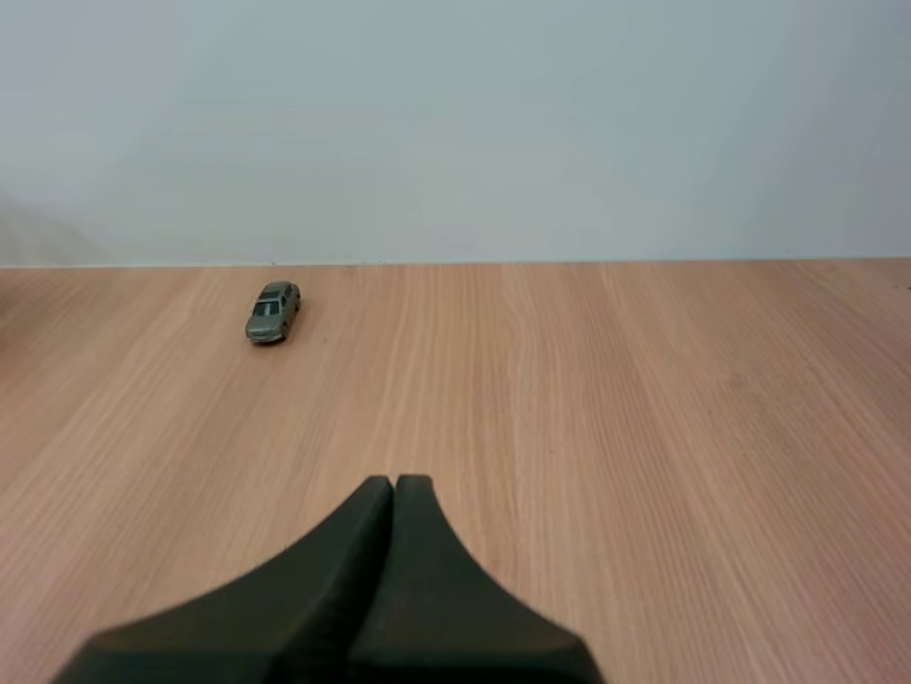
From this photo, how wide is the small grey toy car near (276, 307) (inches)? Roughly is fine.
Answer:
roughly 1 in
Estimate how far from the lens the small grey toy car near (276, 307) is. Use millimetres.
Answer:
roughly 395 mm
